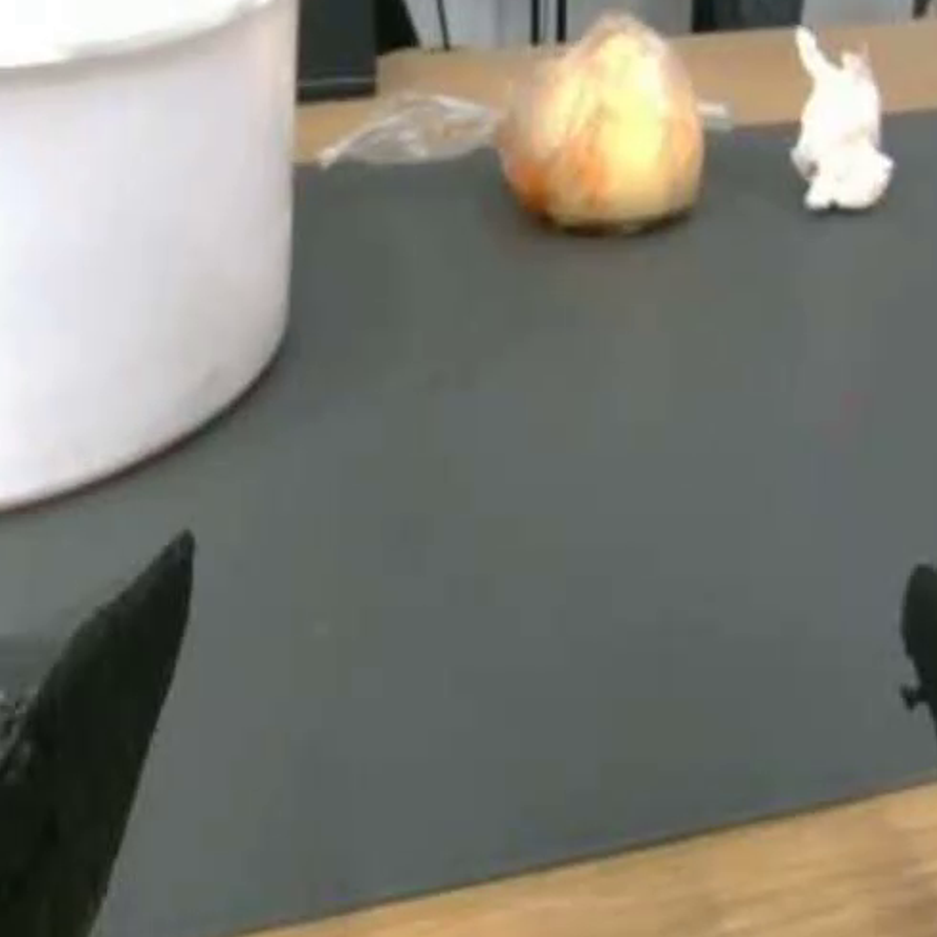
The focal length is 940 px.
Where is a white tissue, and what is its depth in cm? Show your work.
Pixel: (840, 157)
Edges: (802, 119), (880, 119)
Span in pixels = 880 - 802 = 78 px
Real span ~ 3.2 cm
Distance = focal length * real span / span in pixels = 940 * 3.2 / 78 = 38.6 cm
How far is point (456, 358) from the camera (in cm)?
30.9
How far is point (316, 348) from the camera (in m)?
0.317
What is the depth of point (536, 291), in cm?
34.8
